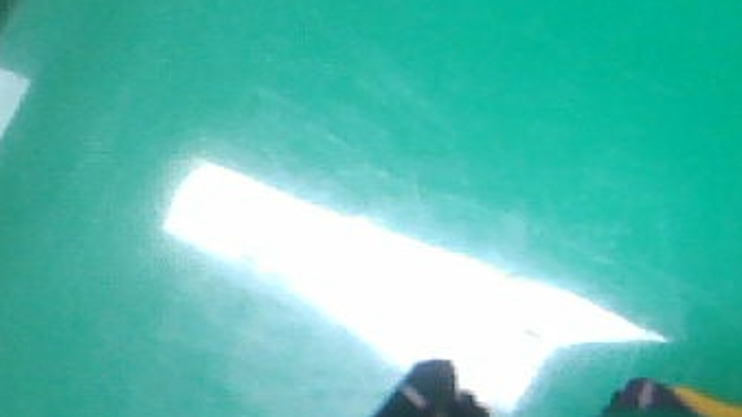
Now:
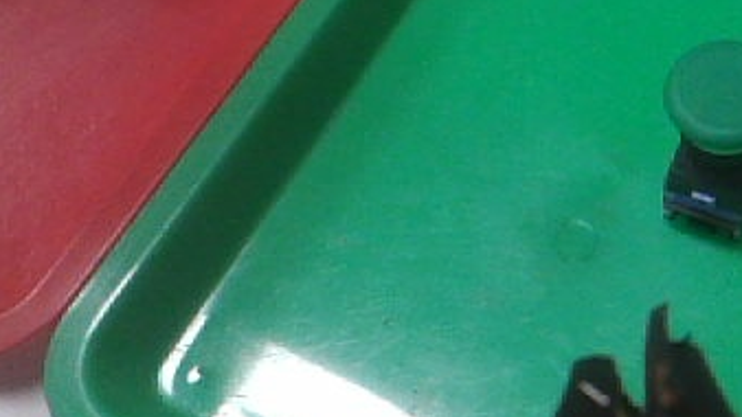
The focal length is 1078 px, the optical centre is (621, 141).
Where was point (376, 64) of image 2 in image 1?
out of view
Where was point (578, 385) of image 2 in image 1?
on the gripper
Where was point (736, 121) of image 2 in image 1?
out of view
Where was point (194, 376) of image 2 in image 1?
out of view
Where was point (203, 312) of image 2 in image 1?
out of view
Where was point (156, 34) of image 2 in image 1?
out of view
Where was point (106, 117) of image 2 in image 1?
out of view
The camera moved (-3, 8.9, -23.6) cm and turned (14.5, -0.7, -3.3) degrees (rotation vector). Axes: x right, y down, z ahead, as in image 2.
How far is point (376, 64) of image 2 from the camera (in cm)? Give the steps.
Match in image 1: out of view, so can't triangulate
Estimated depth ≈ 42.5 cm
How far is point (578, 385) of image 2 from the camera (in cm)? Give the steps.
Match in image 1: it moves with the camera, so can't triangulate
Estimated depth ≈ 10.4 cm
